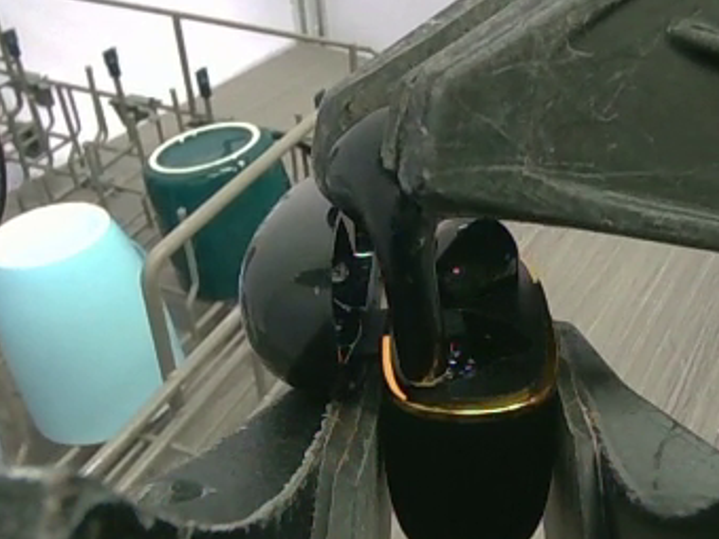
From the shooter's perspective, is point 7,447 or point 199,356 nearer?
point 199,356

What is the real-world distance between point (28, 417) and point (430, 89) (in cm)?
45.1

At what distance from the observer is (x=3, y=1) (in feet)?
2.40

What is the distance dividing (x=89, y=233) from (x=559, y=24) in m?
0.36

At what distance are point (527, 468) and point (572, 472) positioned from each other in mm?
14

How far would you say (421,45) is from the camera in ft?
0.33

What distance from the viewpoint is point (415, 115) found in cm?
8.1

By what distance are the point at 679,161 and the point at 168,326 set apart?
10.16 inches

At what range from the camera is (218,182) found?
0.49 m

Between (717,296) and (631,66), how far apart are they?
522 millimetres

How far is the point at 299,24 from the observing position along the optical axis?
3.351 feet

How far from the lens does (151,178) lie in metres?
0.51

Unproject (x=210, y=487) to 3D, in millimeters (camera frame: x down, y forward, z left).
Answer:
(19, 78, 13)

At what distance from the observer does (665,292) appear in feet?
1.86

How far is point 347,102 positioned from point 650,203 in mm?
37

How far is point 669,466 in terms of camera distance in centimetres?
7.8

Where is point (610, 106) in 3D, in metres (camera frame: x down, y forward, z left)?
(-0.018, 0.087, -0.027)

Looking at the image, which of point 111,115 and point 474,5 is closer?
point 474,5

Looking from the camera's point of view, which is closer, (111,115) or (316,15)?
(111,115)

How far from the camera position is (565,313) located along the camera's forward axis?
55.8cm

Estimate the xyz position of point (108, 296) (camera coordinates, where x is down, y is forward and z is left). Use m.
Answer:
(0.013, 0.416, 0.117)

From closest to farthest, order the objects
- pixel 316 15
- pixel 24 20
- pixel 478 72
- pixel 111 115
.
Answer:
pixel 478 72, pixel 24 20, pixel 111 115, pixel 316 15

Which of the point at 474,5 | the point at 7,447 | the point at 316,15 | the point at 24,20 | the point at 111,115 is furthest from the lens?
the point at 316,15
